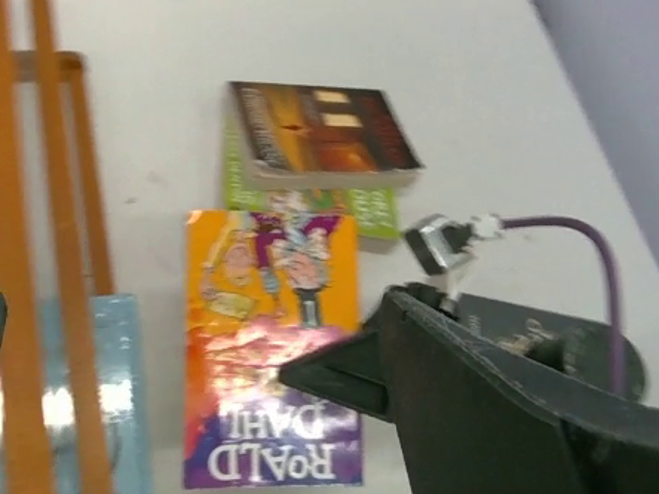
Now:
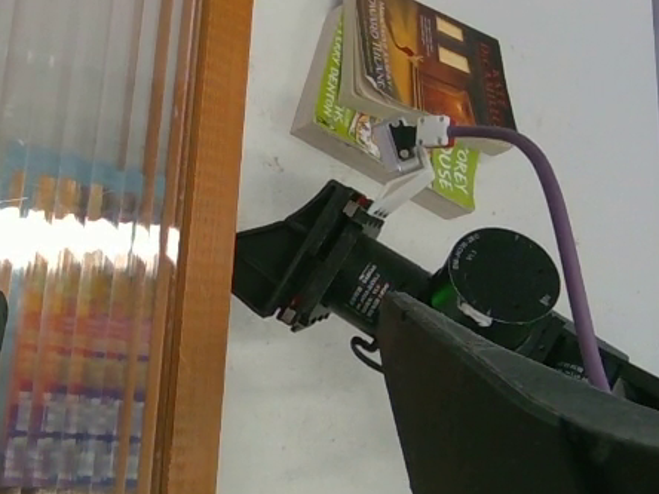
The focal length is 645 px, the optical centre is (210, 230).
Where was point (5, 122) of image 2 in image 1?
out of view
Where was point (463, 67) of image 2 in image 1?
[352, 123]
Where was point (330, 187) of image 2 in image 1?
moved
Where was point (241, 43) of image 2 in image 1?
[15, 191]
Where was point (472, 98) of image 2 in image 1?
[368, 146]
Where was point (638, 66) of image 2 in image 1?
[539, 64]
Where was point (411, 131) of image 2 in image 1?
moved
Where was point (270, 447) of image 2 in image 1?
out of view
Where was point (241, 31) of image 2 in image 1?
[13, 184]
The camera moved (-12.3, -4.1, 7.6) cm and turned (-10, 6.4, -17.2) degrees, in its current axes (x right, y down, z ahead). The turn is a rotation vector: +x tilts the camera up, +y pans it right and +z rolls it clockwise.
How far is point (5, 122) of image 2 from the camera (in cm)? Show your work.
Same point in image 1: out of view, so can't triangulate
Depth ~ 19.0 cm
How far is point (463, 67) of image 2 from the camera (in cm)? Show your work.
Same point in image 1: (352, 123)
Lens distortion: small
Without the rotation = (352, 123) rotated by (10, -6.4, 17.2) degrees = (325, 46)
Parallax in x = 325 - 463 = -138 px
Pixels from centre = 325 - 210 = 115 px
Depth = (focal length * move right - pixels from centre * move ahead) / parallax = (645 * (-12.3) - 115 * 7.6) / (-138) = (-7933.5 - 874) / (-138) = -8807.5 / (-138) = 63.8 cm
